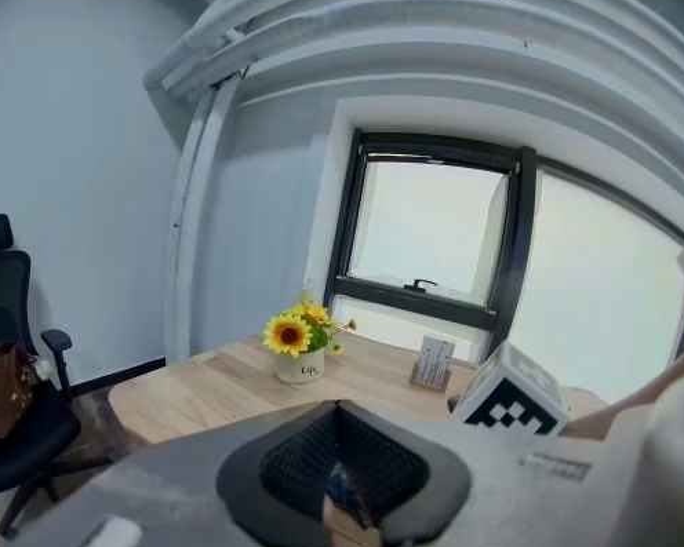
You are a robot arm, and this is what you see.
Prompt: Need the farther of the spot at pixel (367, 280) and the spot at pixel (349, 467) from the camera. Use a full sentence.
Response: Comparing the spot at pixel (349, 467) and the spot at pixel (367, 280), the more distant object is the spot at pixel (367, 280).

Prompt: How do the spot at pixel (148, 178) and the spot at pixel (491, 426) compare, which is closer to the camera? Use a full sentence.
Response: Comparing the spot at pixel (148, 178) and the spot at pixel (491, 426), the smaller distance from the camera belongs to the spot at pixel (491, 426).

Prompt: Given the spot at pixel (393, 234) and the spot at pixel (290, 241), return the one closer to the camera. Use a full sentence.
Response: Comparing how far the spot at pixel (393, 234) and the spot at pixel (290, 241) are from the camera, the nearer is the spot at pixel (290, 241).

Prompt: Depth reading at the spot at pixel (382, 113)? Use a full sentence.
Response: Relative to the camera, the spot at pixel (382, 113) sits at a depth of 91.0 centimetres.

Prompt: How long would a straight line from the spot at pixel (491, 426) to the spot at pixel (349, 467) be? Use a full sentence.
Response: The straight-line distance between the spot at pixel (491, 426) and the spot at pixel (349, 467) is 10.0 centimetres.

